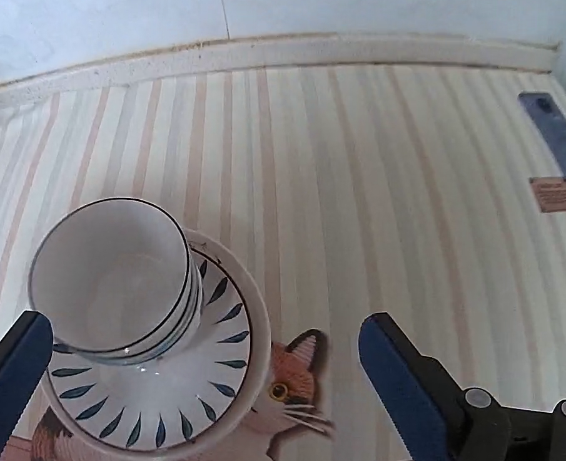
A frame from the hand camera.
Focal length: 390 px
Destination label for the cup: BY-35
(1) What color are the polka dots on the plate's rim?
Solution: No polka dots; it has dark leaf-like marks
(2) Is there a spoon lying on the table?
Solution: No, there is no spoon in view.
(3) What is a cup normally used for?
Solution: Holding drinks
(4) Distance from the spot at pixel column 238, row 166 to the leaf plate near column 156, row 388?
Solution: 24.0 cm
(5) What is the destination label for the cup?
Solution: The cup's destination label is BY-35.
